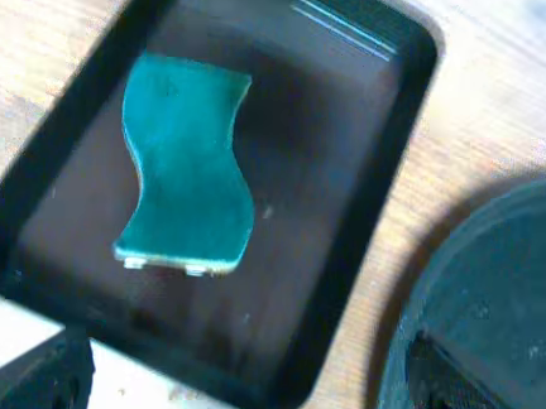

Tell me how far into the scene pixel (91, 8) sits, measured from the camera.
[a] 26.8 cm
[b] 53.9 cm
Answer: [a]
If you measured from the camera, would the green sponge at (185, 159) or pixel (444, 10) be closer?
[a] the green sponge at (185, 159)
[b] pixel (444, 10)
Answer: [a]
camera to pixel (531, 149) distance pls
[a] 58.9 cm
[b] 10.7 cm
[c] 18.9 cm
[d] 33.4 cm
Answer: [d]
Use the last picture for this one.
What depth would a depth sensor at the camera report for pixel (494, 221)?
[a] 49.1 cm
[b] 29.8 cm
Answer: [b]
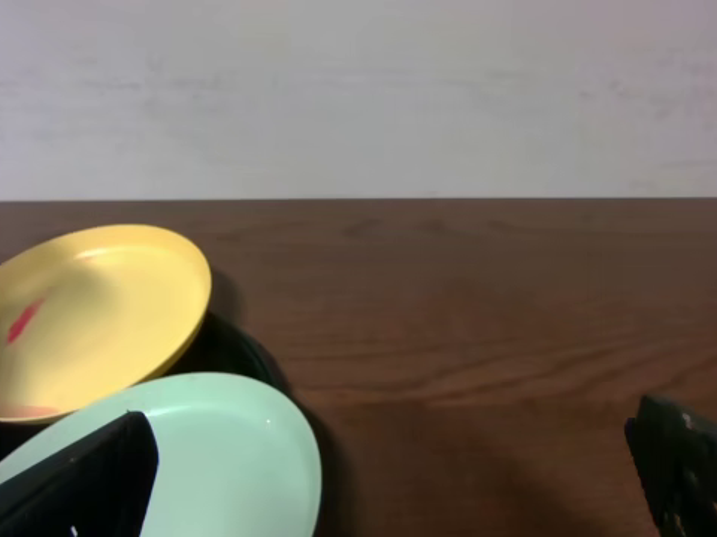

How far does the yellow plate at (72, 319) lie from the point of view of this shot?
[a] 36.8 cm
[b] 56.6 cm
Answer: [a]
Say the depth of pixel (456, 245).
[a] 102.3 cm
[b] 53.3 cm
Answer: [b]
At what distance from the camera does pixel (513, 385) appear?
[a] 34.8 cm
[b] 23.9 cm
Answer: [a]
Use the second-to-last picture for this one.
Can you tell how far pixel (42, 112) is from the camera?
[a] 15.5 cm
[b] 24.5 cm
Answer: [b]
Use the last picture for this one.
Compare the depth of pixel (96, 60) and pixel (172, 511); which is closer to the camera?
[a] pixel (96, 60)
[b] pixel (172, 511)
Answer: [b]
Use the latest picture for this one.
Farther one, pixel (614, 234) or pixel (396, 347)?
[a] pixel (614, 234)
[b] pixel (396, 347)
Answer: [a]
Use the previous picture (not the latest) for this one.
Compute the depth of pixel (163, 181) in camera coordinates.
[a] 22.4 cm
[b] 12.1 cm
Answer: [a]
